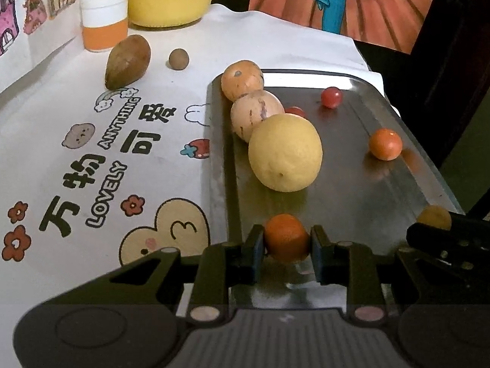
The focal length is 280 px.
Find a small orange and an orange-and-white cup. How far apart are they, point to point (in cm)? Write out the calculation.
Small orange: at (286, 237), depth ~ 13.9 cm
Orange-and-white cup: at (104, 23), depth ~ 31.5 cm
Offset across the image ~ 37.0 cm
Depth offset = 31.5 - 13.9 = 17.6 cm
Total distance = sqrt(offset across the image**2 + depth offset**2) = sqrt(37.0**2 + 17.6**2) = 41.0 cm
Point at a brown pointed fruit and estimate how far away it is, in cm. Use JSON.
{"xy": [128, 61], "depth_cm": 26.8}
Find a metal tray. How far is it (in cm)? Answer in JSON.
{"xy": [224, 167], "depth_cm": 21.3}
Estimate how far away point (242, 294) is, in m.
0.152
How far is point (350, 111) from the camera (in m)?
0.325
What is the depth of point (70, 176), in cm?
18.2
